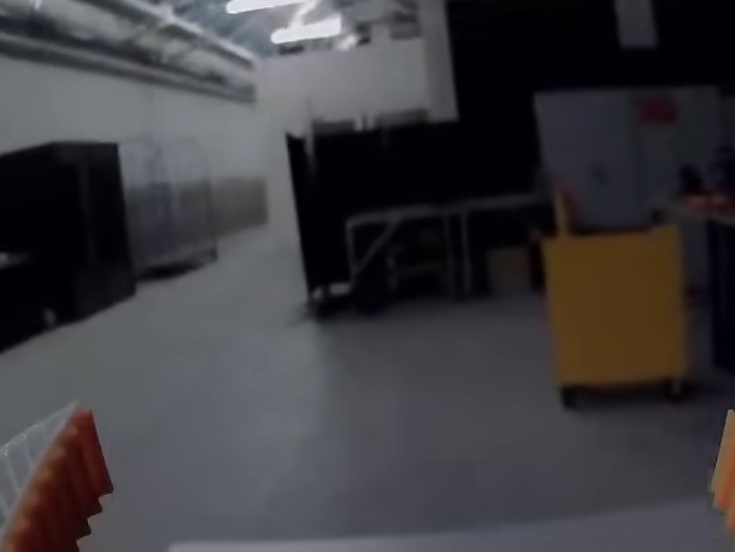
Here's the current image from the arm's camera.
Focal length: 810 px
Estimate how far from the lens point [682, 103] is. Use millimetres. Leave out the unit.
6020
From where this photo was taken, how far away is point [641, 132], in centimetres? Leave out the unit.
620.0
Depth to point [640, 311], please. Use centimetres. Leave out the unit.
400.6
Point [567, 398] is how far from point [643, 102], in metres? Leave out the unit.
3.031
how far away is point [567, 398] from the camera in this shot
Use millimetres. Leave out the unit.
4318
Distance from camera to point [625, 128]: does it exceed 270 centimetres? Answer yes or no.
yes
